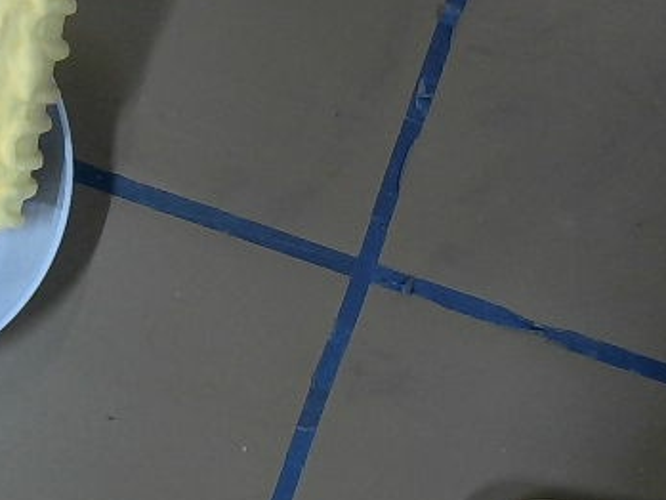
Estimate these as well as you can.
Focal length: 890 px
Please tell me the depth of the surface at (199,271) as seen from the camera. (Unit: millimeters) Digits only.
428
What's the camera depth reading for the surface at (416,344), in millimeters? Digits only.
441
Determine whether the surface at (388,39) is located at a distance greater than 210 millimeters from the camera. Yes or no?
yes
